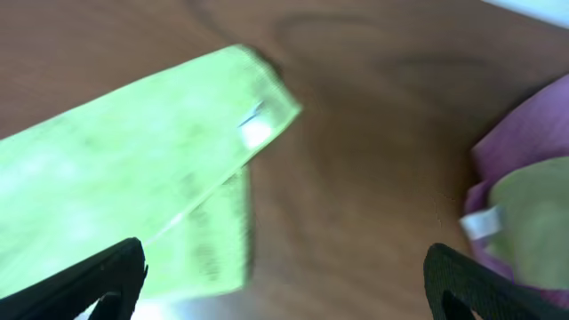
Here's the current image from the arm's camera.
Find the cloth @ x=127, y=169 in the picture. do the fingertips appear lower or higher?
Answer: lower
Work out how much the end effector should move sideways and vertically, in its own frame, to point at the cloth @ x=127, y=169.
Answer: 14 centimetres left and 4 centimetres down
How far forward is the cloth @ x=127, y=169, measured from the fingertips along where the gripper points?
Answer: 15 centimetres
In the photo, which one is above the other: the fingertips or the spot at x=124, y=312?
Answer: the fingertips
